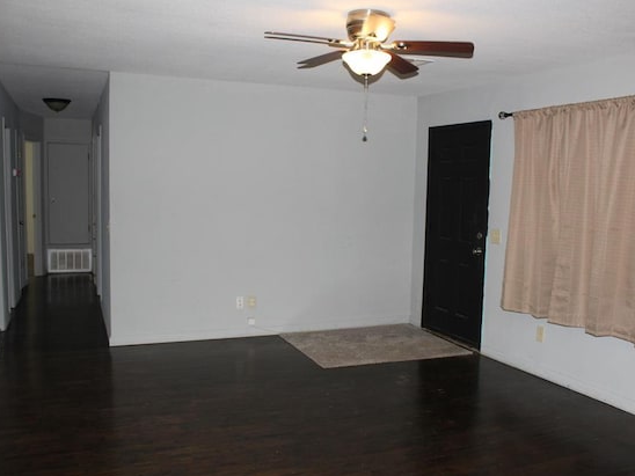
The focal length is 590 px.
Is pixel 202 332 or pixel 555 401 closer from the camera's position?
pixel 555 401

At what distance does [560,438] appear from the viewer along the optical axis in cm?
362

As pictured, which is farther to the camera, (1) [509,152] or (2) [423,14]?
(1) [509,152]

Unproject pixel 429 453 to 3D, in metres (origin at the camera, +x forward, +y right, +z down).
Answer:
(3.40, 0.65, 1.24)

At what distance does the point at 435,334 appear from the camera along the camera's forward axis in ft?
20.0

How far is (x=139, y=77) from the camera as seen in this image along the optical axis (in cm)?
537

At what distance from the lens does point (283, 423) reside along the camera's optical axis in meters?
3.78

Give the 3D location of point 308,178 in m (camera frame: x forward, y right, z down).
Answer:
(6.06, -0.09, -0.60)

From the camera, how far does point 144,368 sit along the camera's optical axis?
484 cm

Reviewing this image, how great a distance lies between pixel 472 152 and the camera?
5.54 metres

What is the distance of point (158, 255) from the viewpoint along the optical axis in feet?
18.3

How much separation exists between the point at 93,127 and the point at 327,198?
14.6 ft

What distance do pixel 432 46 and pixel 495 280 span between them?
2820 millimetres

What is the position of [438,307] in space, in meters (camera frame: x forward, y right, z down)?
(6.12, 1.26, 0.72)

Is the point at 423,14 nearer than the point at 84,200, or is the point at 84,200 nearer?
the point at 423,14

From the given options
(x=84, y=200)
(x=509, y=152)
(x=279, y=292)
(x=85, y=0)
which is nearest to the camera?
(x=85, y=0)

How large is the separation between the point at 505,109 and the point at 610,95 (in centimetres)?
107

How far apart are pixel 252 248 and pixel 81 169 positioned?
205 inches

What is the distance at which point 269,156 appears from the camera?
5.88 metres

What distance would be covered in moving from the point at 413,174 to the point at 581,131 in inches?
91.8

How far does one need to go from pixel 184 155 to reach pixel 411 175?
8.00 ft

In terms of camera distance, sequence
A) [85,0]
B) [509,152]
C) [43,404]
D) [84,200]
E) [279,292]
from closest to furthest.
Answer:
[85,0]
[43,404]
[509,152]
[279,292]
[84,200]

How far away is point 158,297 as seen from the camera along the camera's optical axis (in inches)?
221
